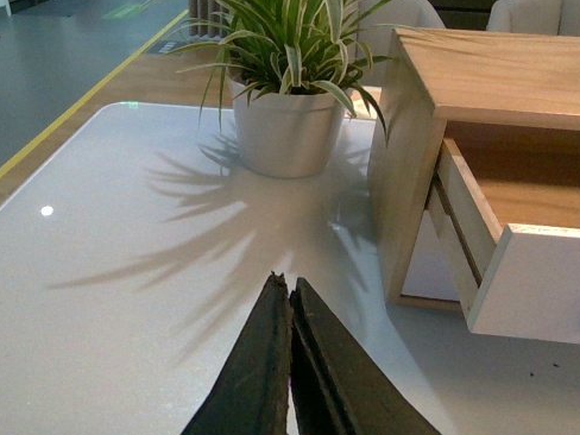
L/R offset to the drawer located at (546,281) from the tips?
right by 0.156 meters
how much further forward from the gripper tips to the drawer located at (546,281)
0.120 meters
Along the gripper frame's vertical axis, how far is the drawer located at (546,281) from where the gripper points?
down by 0.101 meters
